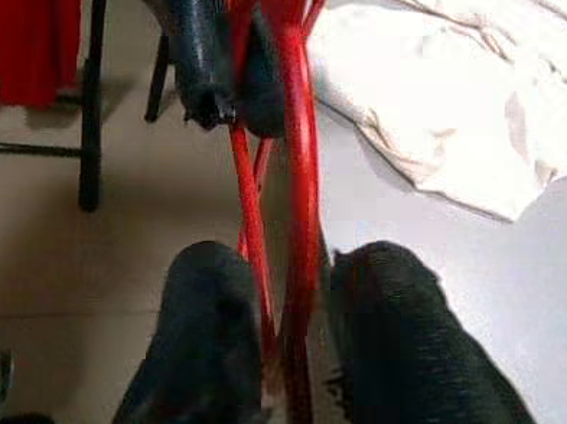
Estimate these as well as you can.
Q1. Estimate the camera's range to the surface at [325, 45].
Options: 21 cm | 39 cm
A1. 39 cm

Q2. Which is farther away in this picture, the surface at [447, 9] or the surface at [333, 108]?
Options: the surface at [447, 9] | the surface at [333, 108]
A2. the surface at [447, 9]

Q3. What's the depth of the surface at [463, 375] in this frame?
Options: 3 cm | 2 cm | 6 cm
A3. 6 cm

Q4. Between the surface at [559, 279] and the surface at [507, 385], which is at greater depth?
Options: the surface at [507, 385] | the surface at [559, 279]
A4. the surface at [559, 279]

